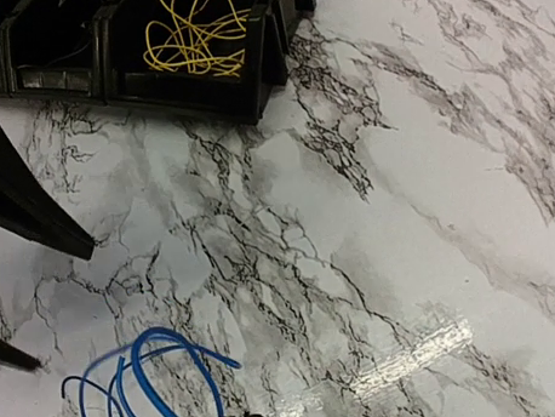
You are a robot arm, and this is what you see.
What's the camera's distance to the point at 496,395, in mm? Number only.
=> 190
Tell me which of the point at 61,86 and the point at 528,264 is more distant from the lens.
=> point at 61,86
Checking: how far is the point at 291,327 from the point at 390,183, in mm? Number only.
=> 106
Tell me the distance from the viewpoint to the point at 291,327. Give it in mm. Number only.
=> 224
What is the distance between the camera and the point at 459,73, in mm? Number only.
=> 286
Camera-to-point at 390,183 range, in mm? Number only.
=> 254
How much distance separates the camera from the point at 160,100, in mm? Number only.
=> 269
